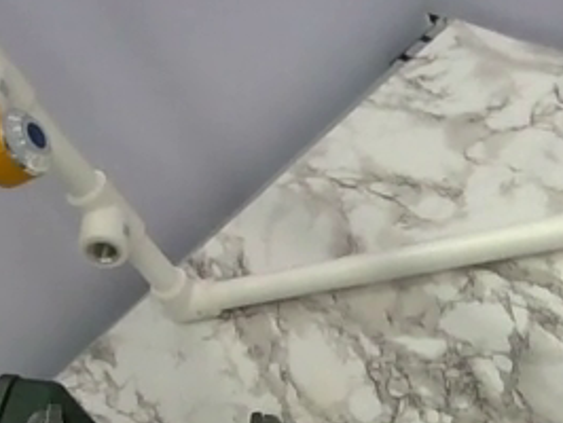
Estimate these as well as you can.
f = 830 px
est. distance the surface at (58, 237) to the surface at (119, 415) (mm) = 169
the surface at (216, 358) depth from viewpoint (mm) = 698
the surface at (288, 172) distance from lens (mm) = 816
the surface at (58, 237) distance to camera (mm) = 735
camera depth of the surface at (485, 400) (mm) = 586
